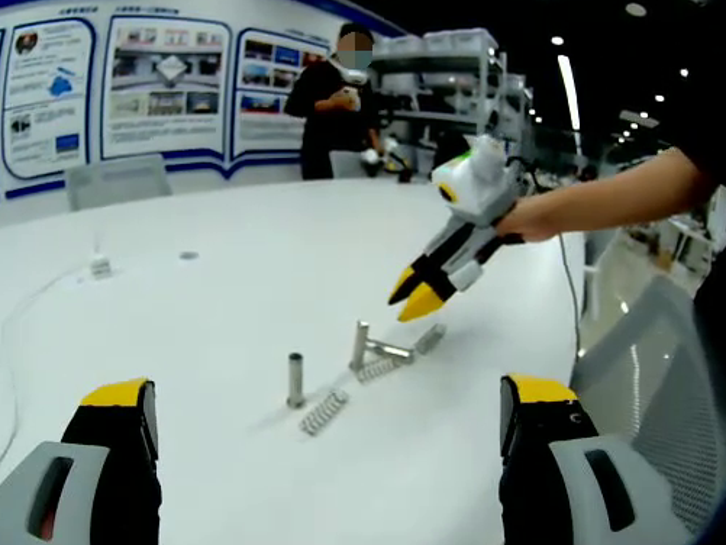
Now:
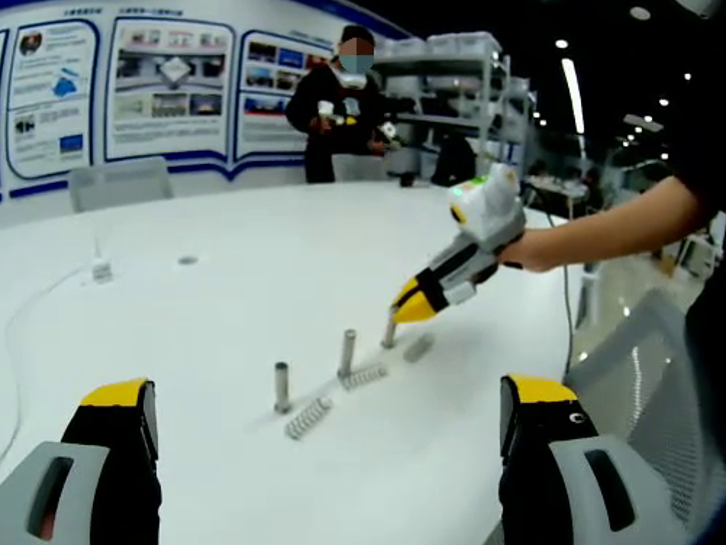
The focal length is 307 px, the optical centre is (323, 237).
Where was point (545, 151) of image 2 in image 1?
[541, 148]
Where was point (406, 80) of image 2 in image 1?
[402, 77]
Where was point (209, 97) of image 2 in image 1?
[205, 95]
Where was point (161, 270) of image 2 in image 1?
[161, 266]
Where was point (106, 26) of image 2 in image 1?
[102, 25]
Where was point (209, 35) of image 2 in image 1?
[205, 33]
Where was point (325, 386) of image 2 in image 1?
[338, 379]
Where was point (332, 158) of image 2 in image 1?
[330, 155]
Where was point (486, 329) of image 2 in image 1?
[493, 320]
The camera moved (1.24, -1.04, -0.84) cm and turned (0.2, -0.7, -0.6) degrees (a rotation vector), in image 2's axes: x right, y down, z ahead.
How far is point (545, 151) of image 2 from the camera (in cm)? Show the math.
Same point in image 1: (541, 148)
Lens distortion: too large to triangulate
Depth ~ 390.3 cm
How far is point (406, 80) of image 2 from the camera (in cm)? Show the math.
Same point in image 1: (402, 77)
Lens distortion: too large to triangulate
Depth ~ 314.1 cm
